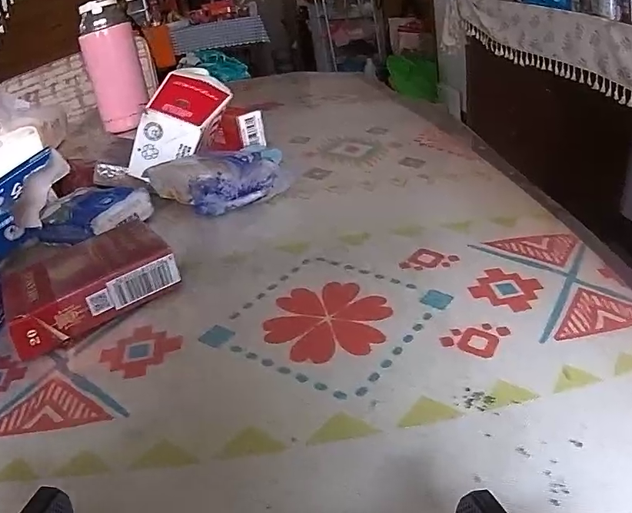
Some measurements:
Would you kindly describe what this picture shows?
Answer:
The picture shows a table with a colourful geometric pattern, with a bottle, cartons and plastic packets gathered on its left side and a cluttered room behind it.
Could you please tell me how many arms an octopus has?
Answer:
An octopus has eight arms.
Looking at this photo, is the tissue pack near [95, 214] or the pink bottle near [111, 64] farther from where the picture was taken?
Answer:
The pink bottle.
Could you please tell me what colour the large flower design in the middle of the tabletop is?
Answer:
The large flower design is red.
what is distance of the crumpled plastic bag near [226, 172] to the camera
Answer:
Around 26.7 cm.
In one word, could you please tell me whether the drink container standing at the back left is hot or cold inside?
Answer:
Unknown
